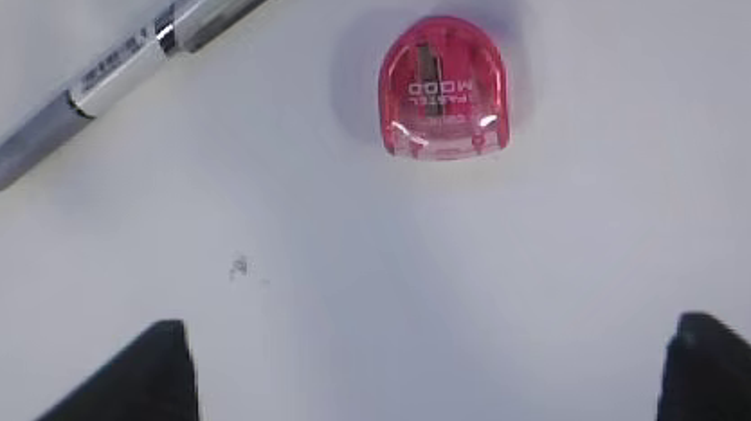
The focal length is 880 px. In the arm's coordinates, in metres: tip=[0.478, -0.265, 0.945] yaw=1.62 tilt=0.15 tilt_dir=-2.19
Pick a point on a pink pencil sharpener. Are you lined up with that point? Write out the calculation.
Pink pencil sharpener: pixel (442, 90)
Spot straight below the gripper: (470, 96)
Gap right in the picture ≈ -0.008 m
Gap up in the picture ≈ 0.001 m
Picture right, in the arm's axes = (cos(yaw), sin(yaw)) = (cos(1.62), sin(1.62)) = (-0.049, 0.999)
Picture up, in the arm's axes = (-sin(yaw), cos(yaw)) = (-0.999, -0.049)
Move = gap right * picture right + gap up * picture up = -0.008 * (-0.049, 0.999) + 0.001 * (-0.999, -0.049) = (-0.001, -0.008) m
New position = tip + move = (0.478, -0.265) + (-0.001, -0.008) = (0.477, -0.273) m
Length of the move = sqrt((-0.001)^2 + (-0.008)^2) = 0.008 m
Lined up (within 0.02 m)? 0.008 < 0.02, so yes
